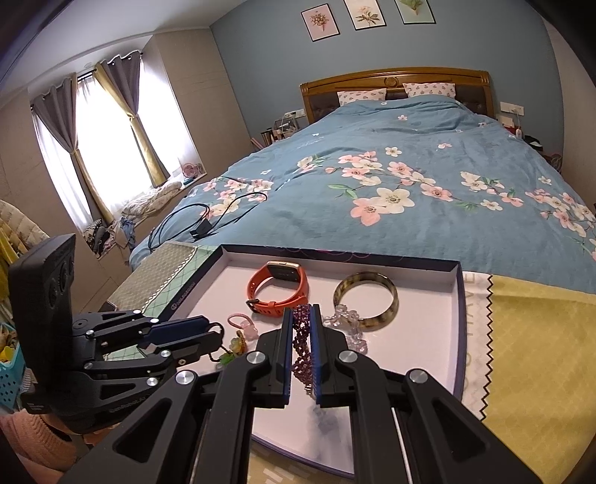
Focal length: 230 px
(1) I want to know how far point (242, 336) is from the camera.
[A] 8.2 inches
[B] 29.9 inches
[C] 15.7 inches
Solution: A
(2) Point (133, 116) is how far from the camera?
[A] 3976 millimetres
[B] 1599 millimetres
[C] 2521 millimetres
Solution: B
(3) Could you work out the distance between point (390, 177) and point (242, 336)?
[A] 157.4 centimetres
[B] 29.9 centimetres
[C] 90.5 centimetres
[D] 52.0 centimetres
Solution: D
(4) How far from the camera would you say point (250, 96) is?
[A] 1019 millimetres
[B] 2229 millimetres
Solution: B
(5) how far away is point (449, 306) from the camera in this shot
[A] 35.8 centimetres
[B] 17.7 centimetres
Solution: B
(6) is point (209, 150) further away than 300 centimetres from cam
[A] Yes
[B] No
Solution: B
